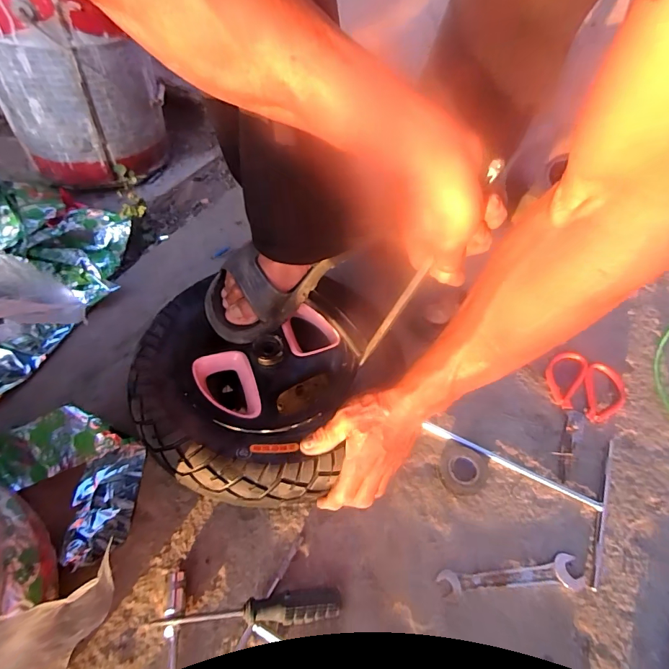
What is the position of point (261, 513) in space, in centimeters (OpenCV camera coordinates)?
(-8.5, 20.9, 47.9)

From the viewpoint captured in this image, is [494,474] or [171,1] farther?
[494,474]

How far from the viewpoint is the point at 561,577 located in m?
0.445

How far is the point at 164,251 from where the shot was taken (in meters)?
0.772

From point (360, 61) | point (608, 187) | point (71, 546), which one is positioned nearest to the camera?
point (608, 187)

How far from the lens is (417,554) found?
459 millimetres

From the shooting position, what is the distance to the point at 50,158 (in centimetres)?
75.0

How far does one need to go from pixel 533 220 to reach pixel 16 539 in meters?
0.525

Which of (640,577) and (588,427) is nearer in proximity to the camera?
(640,577)

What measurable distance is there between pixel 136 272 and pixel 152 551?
0.473 meters

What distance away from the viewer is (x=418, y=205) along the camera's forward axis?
0.316m

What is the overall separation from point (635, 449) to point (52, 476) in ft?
2.391

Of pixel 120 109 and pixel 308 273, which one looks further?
pixel 120 109

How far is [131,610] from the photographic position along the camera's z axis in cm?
42.2

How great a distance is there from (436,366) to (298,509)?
0.255 meters

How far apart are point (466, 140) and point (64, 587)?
0.550 m

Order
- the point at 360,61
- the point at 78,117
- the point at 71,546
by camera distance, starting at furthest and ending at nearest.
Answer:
the point at 78,117 → the point at 71,546 → the point at 360,61

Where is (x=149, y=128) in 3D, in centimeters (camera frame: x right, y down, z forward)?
(-35.6, -39.7, 79.2)

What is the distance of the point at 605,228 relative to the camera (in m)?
0.226

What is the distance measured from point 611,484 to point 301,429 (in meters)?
0.395

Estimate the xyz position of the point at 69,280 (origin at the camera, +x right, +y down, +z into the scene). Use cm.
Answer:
(-41.8, -8.6, 64.9)

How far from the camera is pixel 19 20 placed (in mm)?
594

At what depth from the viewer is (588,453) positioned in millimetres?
538
